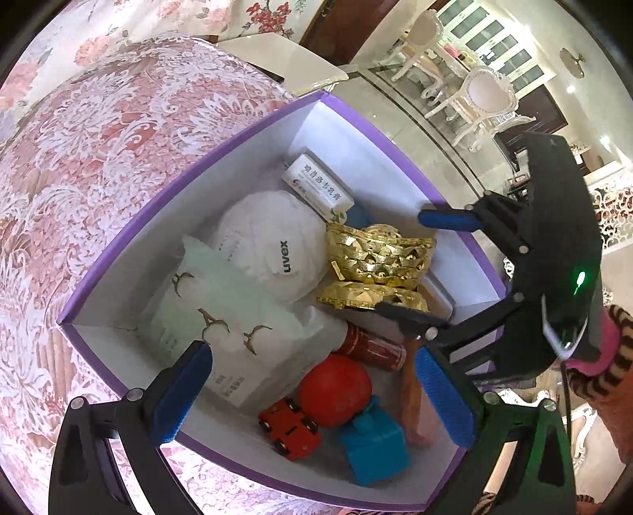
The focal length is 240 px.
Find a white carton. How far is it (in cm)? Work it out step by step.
Position in the image: (317, 182)
Edge pixels: (307, 204), (333, 177)
Apparent span = √((333 - 307)² + (204 - 177)²) = 37 px
True span ≈ 3.6 cm
Depth = focal length × true span / apparent span = 240 × 3.6 / 37 = 23.4 cm
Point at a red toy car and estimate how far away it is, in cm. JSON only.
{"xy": [289, 430], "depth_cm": 16.3}
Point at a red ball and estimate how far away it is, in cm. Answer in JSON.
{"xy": [336, 390], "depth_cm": 17.5}
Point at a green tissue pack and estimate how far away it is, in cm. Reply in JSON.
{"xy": [222, 301], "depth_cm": 14.3}
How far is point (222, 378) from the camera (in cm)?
14.5
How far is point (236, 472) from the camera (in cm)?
8.0
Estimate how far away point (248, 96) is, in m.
0.267
